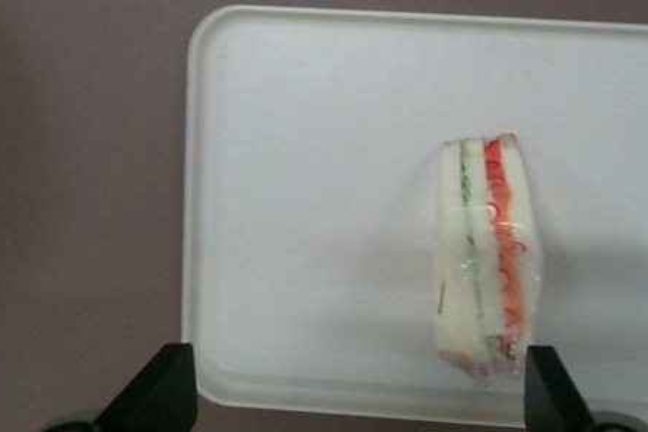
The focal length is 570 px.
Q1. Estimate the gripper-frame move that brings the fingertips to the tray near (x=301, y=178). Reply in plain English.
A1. Expressed in the hand's own frame, the displacement to the tray is 5.6 centimeters to the left, 1.2 centimeters up and 21.3 centimeters forward.

